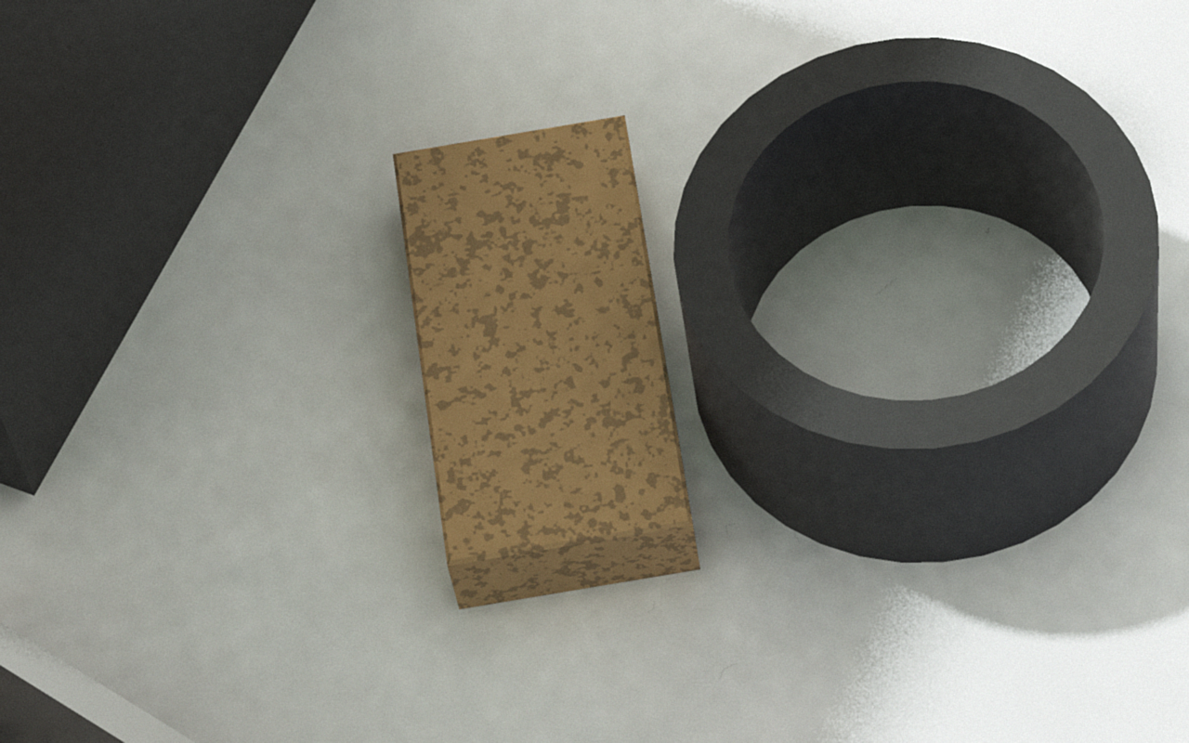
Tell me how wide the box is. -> 5.0cm.
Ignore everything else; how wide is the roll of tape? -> 9.5cm.
